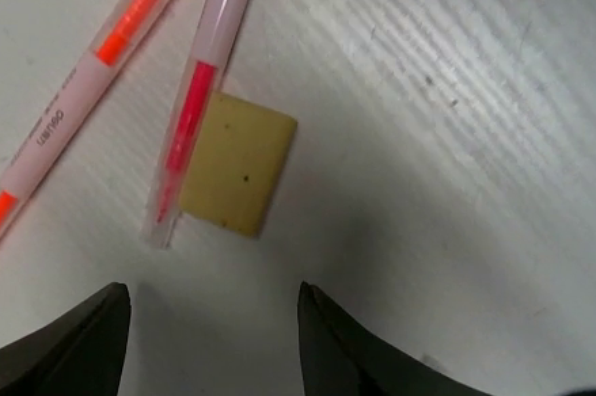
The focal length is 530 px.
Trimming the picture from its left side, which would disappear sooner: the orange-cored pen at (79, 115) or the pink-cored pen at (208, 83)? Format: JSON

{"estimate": "the orange-cored pen"}

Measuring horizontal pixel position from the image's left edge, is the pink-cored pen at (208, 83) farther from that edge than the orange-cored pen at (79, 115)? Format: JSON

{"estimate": "yes"}

